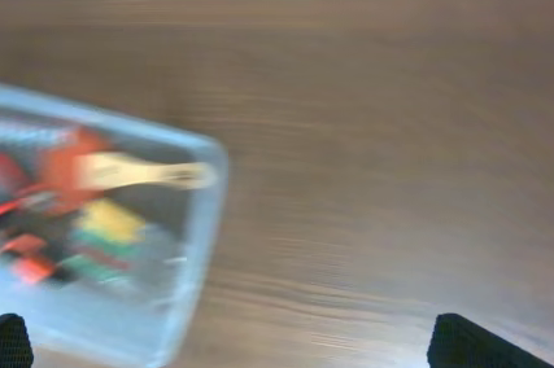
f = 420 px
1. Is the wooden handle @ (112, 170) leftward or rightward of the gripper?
Left
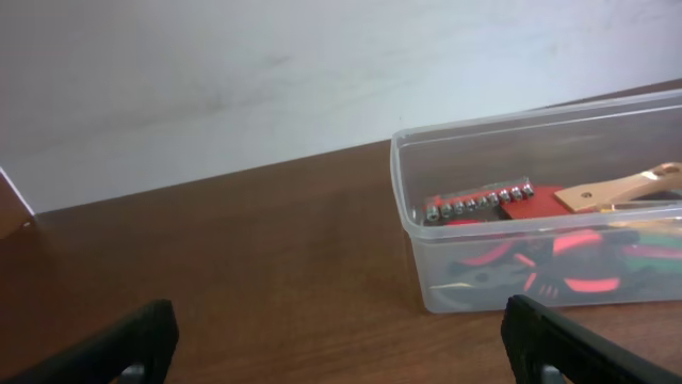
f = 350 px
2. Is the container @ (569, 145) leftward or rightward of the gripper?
Right
